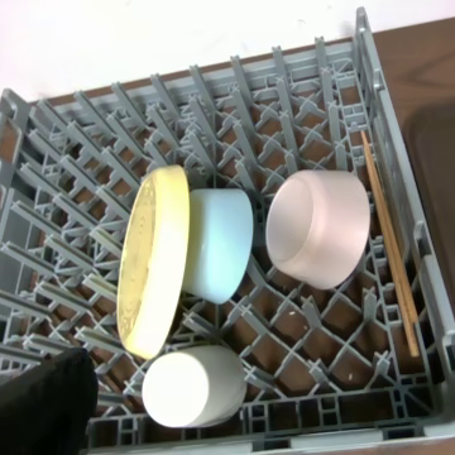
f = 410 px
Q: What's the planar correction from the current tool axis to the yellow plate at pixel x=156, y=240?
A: left 93 mm; down 77 mm
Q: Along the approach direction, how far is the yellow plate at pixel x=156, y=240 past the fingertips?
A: 212 mm
